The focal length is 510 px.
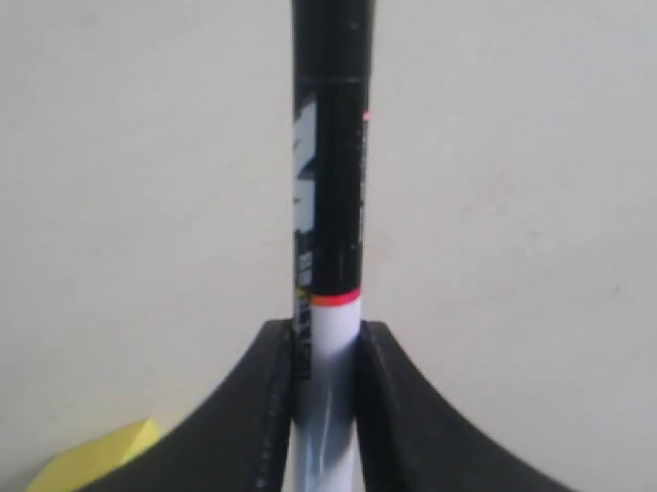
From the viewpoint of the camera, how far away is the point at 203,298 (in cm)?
26.6

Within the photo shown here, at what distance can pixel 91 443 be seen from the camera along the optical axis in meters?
0.286

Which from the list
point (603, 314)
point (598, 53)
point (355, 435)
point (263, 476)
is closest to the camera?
point (263, 476)

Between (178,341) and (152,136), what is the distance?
107 mm

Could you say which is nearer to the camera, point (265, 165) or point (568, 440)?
point (265, 165)

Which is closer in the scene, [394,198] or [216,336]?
[394,198]

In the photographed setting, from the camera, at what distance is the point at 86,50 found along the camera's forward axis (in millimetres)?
239

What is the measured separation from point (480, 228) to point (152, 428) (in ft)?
0.663

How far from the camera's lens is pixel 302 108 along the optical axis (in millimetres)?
88

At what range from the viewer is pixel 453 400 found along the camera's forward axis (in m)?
0.274

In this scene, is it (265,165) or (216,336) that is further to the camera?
(216,336)

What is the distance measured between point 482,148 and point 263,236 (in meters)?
0.114

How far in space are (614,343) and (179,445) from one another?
254mm

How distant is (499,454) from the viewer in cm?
7.0

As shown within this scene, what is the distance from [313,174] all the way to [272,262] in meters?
0.173

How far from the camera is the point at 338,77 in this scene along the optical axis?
0.085 meters

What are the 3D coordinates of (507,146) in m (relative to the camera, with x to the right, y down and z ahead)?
(0.084, -0.047, 0.242)

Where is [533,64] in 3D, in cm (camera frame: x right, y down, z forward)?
(9.3, -8.3, 23.2)

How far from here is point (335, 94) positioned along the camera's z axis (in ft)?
0.281

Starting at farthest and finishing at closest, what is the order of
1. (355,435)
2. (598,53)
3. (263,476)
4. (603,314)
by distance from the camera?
(603,314) → (598,53) → (355,435) → (263,476)

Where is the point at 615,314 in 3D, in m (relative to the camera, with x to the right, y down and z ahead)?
(0.142, 0.034, 0.259)

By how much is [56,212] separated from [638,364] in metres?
0.302

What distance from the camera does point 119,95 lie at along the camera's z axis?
243 mm
